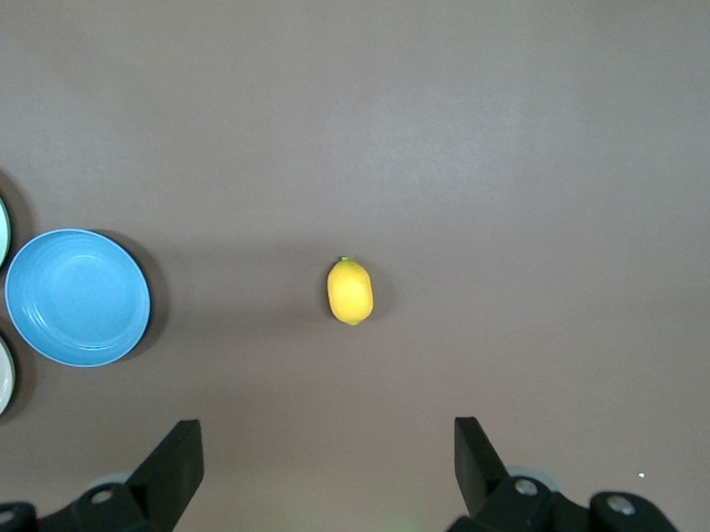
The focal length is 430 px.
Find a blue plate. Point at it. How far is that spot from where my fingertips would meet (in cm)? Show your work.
Where the fingertips would meet: at (329, 423), depth ~ 16.4 cm
Blue plate: at (78, 298), depth ~ 61.1 cm
Ahead = object depth - fingertip depth = 61.1 - 16.4 = 44.7 cm
Right of the fingertips ~ -39.0 cm
Down from the fingertips ~ -1.5 cm
Distance = sqrt(ahead**2 + right**2 + down**2) = sqrt(44.7**2 + (-39.0)**2 + (-1.5)**2) = 59.3 cm
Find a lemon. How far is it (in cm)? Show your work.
Position in the image: (351, 298)
Opposite edges: (344, 257), (355, 324)
Size in pixels = sqrt((355 - 344)**2 + (324 - 257)**2) = 68 px
Real size ~ 9.0 cm
Distance from the camera = focal length * real size / size in pixels = 430 * 9.0 / 68 = 56.9 cm
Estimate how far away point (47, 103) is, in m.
0.57
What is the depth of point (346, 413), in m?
0.65
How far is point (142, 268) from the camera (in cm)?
61.2
